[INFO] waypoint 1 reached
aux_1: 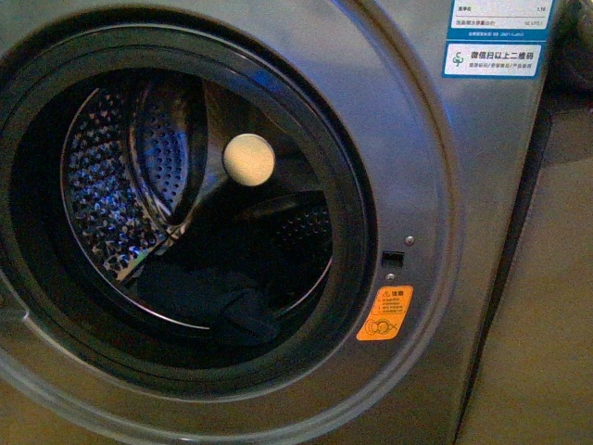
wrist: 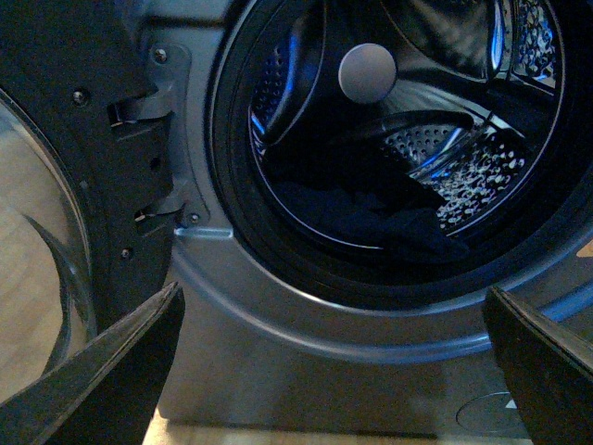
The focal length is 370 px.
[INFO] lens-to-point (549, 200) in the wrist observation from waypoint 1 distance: 369 millimetres.
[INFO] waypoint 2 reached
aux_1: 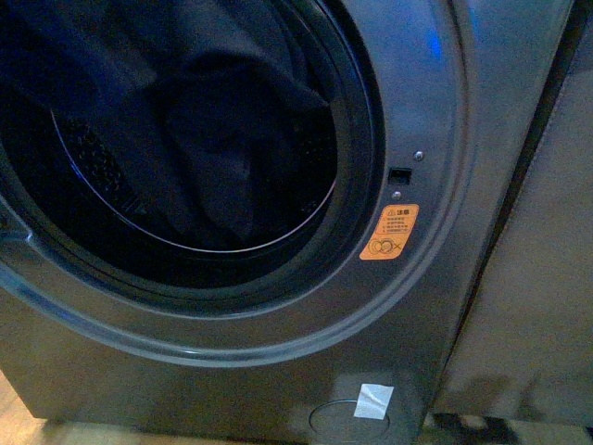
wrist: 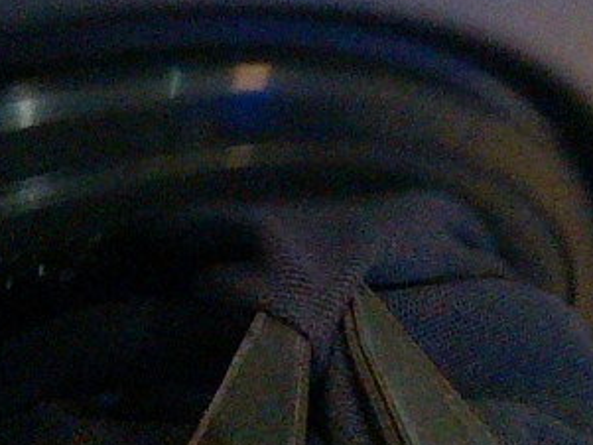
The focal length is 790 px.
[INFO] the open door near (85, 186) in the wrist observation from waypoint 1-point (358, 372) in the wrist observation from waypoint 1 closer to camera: The open door near (85, 186) in the wrist observation from waypoint 1.
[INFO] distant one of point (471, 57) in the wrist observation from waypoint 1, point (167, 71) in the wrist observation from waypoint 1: Point (471, 57) in the wrist observation from waypoint 1.
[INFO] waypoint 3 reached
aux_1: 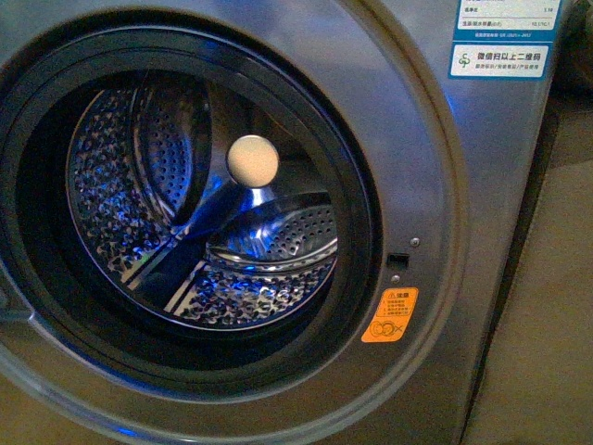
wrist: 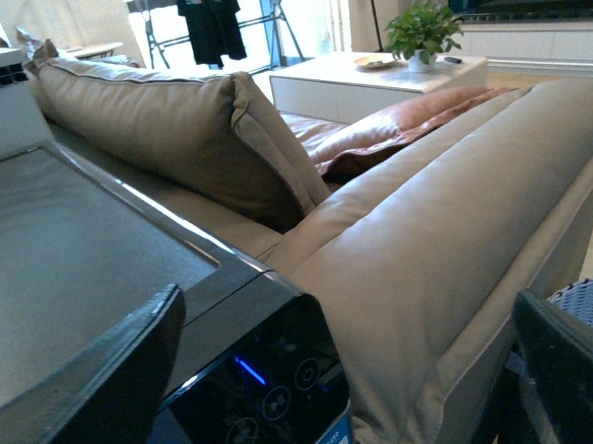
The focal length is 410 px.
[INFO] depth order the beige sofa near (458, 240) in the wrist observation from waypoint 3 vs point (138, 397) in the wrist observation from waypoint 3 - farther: The beige sofa near (458, 240) in the wrist observation from waypoint 3.
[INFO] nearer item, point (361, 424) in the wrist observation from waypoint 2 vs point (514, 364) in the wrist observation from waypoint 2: Point (361, 424) in the wrist observation from waypoint 2.
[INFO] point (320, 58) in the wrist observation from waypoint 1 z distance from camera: 662 millimetres.
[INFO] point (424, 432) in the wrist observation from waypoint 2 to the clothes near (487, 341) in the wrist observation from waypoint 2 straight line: 52 millimetres.
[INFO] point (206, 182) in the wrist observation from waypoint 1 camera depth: 340 millimetres.
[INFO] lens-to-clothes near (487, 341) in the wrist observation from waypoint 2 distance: 123 millimetres.
